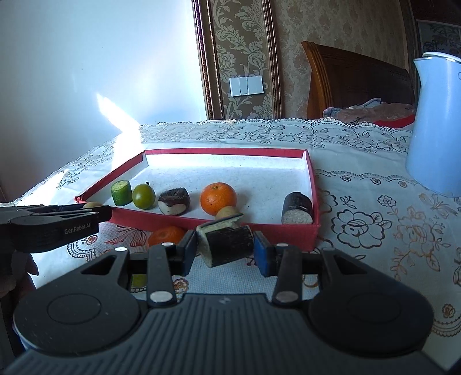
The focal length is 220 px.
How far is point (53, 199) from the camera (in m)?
0.350
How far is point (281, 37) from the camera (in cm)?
95.2
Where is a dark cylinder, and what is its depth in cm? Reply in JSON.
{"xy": [298, 208], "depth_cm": 20.2}
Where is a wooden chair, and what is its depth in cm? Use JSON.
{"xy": [357, 84], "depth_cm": 115.1}
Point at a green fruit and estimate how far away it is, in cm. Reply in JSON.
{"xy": [138, 280], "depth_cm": 16.2}
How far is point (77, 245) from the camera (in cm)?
23.0
